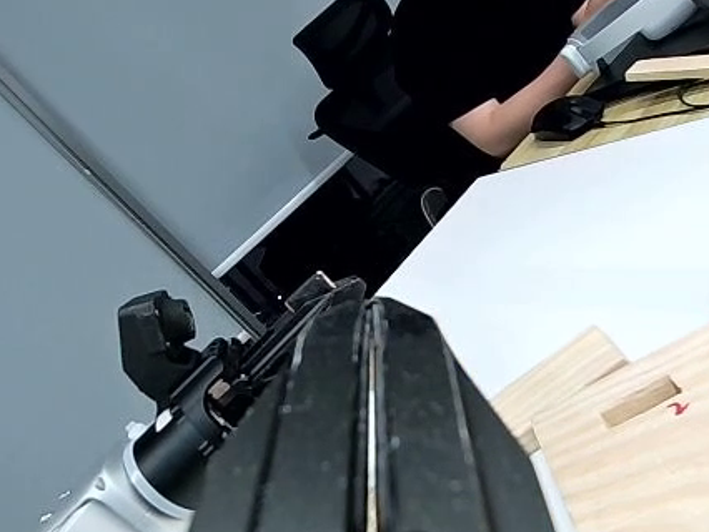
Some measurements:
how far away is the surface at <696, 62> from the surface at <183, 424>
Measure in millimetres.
~535 millimetres.
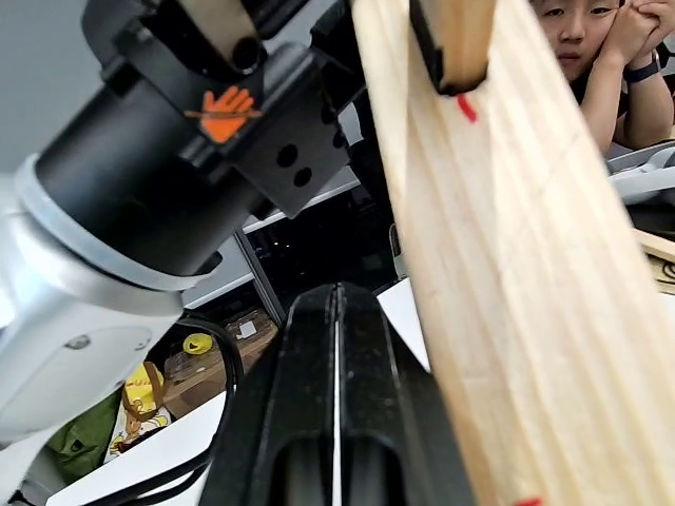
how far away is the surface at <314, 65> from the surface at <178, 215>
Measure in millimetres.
~56 millimetres.
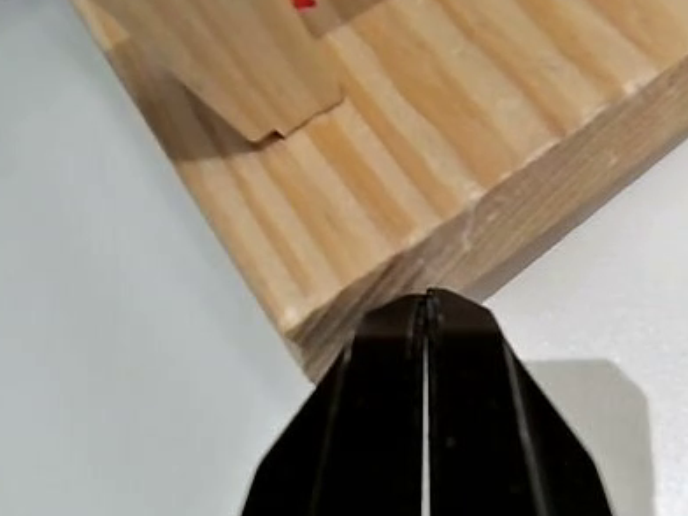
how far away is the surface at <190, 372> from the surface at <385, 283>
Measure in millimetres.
~73 millimetres.
